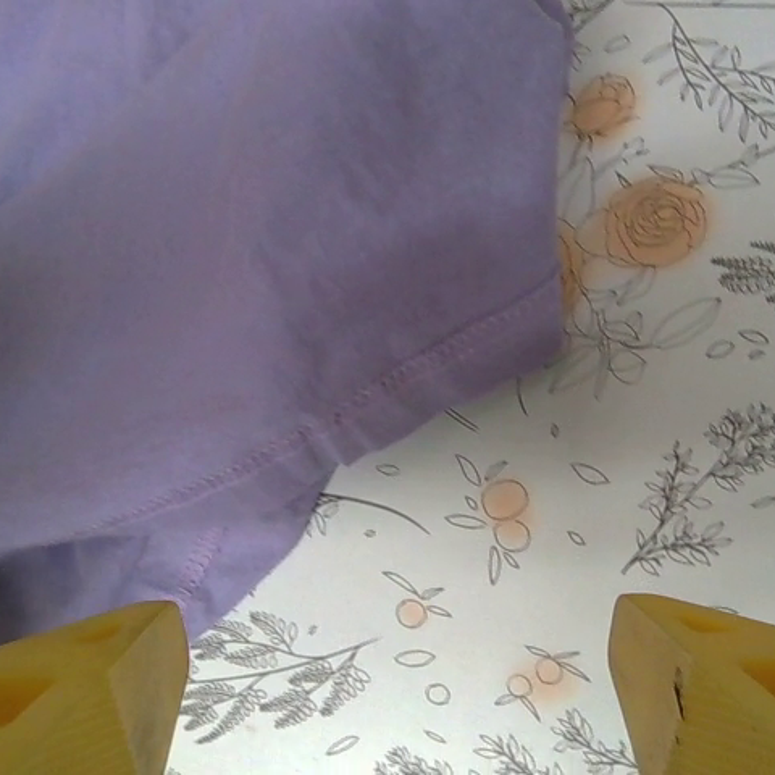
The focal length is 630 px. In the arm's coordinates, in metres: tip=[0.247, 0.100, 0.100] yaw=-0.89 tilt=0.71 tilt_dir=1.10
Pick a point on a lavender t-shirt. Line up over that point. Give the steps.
Lavender t-shirt: pixel (75, 418)
Spot straight below the gripper: (501, 571)
Offset right in the picture ≈ -0.129 m
Offset up in the picture ≈ 0.048 m
Picture right, in the arm's axes = (cos(yaw), sin(yaw)) = (cos(-0.89), sin(-0.89)) = (0.629, -0.777)
Picture up, in the arm's axes = (-sin(yaw), cos(yaw)) = (0.777, 0.629)
Move = offset right · picture right + offset up · picture up = -0.129 · (0.629, -0.777) + 0.048 · (0.777, 0.629) = (-0.044, 0.130) m
Goal = tip + move = (0.247, 0.100) + (-0.044, 0.130) = (0.203, 0.230) m
Length of the move = √((-0.044)² + 0.130²) = 0.137 m
Lined up before the move (within 0.02 m)? 0.137 ≥ 0.02, so no
